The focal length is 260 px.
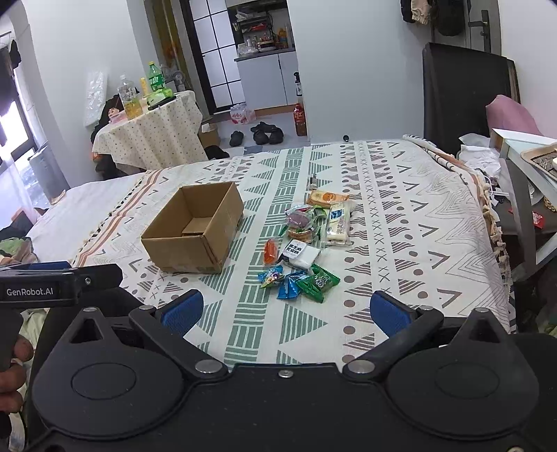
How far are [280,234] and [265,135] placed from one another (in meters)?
1.812

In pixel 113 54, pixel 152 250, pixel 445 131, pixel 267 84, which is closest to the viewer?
pixel 152 250

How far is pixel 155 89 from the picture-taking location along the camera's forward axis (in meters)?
1.082

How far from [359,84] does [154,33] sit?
2.874 m

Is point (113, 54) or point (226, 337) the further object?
point (113, 54)

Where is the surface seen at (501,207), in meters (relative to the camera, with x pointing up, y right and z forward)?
(0.055, 0.574, 0.510)

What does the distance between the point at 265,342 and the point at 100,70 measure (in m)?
2.286

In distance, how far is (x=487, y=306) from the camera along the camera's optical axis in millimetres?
304

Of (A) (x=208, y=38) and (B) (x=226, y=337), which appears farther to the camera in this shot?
(A) (x=208, y=38)

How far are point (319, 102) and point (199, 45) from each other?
7.824 ft

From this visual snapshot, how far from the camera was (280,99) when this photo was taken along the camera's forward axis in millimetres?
2730

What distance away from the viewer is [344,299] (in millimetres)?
395

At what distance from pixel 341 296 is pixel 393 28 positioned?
65.72 inches

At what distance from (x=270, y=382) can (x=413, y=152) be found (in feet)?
2.562

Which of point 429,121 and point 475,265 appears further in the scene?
point 429,121

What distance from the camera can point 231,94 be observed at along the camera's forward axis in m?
3.201

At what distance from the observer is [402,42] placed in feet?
3.976

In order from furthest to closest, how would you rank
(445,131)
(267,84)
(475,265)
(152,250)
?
(267,84) → (445,131) → (152,250) → (475,265)

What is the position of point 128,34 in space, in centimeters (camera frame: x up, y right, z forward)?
(145.3, -117.8, 125.6)

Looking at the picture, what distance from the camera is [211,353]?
36.4cm

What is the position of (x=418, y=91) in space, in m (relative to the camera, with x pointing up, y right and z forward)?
(0.926, 0.904, 1.417)

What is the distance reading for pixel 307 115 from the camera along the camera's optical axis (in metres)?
1.721

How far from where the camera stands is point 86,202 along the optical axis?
0.944 metres
